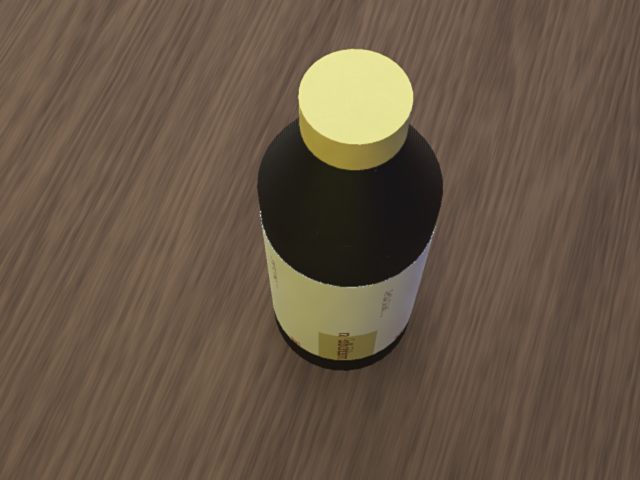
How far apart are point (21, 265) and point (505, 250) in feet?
0.69

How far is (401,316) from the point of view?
31.5 cm

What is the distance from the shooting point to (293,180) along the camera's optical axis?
0.24 metres

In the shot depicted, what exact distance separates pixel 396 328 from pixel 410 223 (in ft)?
0.28

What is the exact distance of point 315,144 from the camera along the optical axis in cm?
22.3

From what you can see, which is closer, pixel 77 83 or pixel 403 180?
pixel 403 180

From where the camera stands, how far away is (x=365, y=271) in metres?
0.26

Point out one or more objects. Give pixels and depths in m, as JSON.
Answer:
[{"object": "bottle", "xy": [348, 212], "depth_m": 0.239}]

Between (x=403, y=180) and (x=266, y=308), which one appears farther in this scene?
(x=266, y=308)

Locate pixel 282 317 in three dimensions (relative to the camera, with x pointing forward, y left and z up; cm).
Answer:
(32.6, 1.4, -3.0)

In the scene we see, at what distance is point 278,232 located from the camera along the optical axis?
25.5 cm

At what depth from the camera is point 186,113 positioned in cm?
40.2

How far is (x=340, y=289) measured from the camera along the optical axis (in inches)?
10.50

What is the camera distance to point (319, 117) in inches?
8.59

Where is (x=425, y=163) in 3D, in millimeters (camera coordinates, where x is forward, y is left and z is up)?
(251, -31, 23)

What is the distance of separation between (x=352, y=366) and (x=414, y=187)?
0.12 m

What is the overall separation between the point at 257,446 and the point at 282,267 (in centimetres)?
9.5

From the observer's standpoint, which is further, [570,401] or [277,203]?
[570,401]
